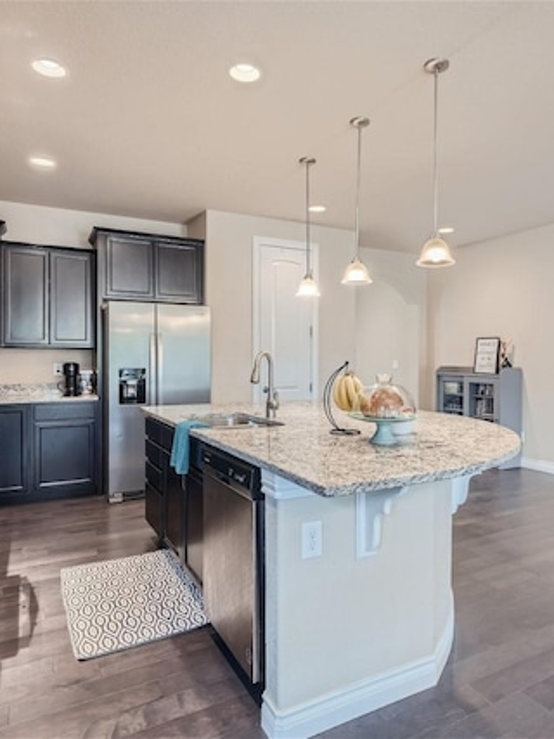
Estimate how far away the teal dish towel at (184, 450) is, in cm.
240.2
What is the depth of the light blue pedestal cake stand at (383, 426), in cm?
191.7
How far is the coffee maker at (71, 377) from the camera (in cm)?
473.8
